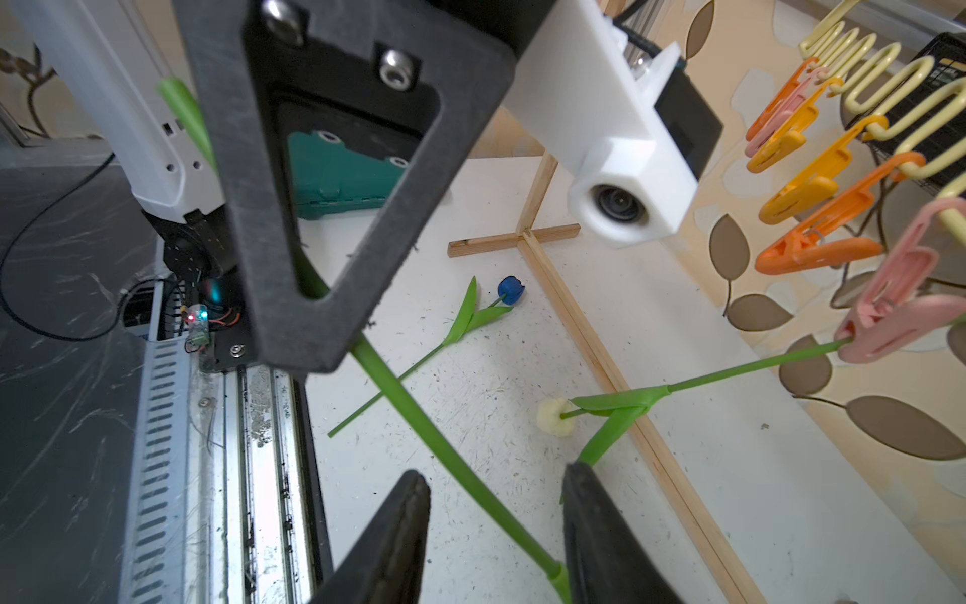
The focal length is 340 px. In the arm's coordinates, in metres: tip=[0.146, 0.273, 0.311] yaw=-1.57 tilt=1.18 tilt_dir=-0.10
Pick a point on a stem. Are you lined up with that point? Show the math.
Stem: pixel (437, 349)
Going straight down, the gripper lands at: (415, 568)
Gap right in the picture: about -0.004 m
Gap up in the picture: about 0.221 m
Picture right, in the arm's axes = (cos(yaw), sin(yaw)) = (cos(-1.57), sin(-1.57)) = (0.001, -1.000)
Picture up, in the arm's axes = (-sin(yaw), cos(yaw)) = (1.000, 0.001)
Move = gap right * picture right + gap up * picture up = -0.004 * (0.001, -1.000) + 0.221 * (1.000, 0.001) = (0.221, 0.004) m
New position = tip + move = (0.146, 0.273) + (0.221, 0.004) = (0.367, 0.277) m
Distance to move = sqrt(0.221^2 + 0.004^2) = 0.221 m
Lined up (within 0.02 m)? 0.221 >= 0.02, so no
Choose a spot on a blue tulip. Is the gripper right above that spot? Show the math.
Blue tulip: pixel (511, 288)
Going straight down, the gripper lands at: (415, 568)
Gap right in the picture: about 0.096 m
Gap up in the picture: about 0.326 m
Picture right, in the arm's axes = (cos(yaw), sin(yaw)) = (cos(-1.57), sin(-1.57)) = (0.001, -1.000)
Picture up, in the arm's axes = (-sin(yaw), cos(yaw)) = (1.000, 0.001)
Move = gap right * picture right + gap up * picture up = 0.096 * (0.001, -1.000) + 0.326 * (1.000, 0.001) = (0.326, -0.096) m
New position = tip + move = (0.146, 0.273) + (0.326, -0.096) = (0.472, 0.177) m
Distance to move = sqrt(0.326^2 + (-0.096)^2) = 0.340 m
Lined up (within 0.02 m)? 0.340 >= 0.02, so no
